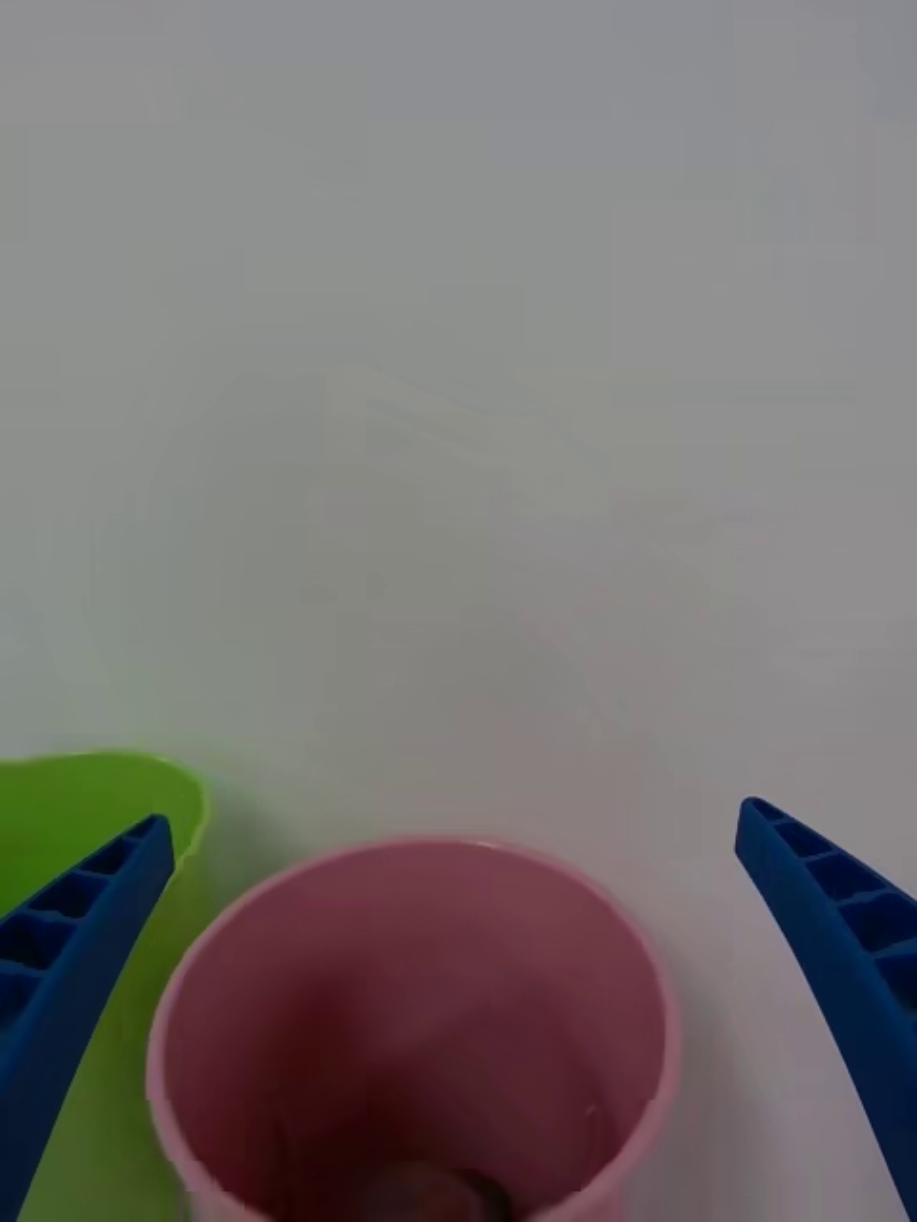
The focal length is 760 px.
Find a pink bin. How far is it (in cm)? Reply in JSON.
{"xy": [409, 1011], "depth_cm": 33.0}
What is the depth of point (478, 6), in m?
0.258
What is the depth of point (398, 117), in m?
0.275
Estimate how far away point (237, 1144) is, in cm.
27.1
